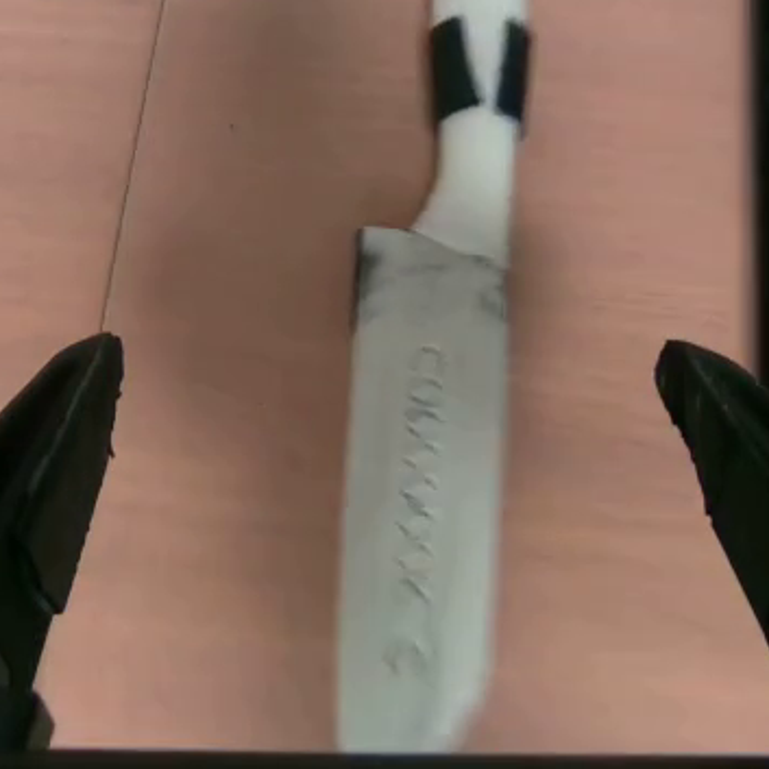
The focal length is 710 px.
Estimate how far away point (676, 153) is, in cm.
21.6
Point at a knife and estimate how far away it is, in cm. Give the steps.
Position in the image: (423, 530)
Edges: (350, 363), (507, 372)
Size in the image = √((507 − 350)² + (372 − 363)²) = 157 px
Actual size ≈ 4.3 cm
Distance = focal length × actual size ÷ size in the image = 710 × 4.3 ÷ 157 = 19.4 cm
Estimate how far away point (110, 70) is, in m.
0.22
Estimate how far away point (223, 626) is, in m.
0.18
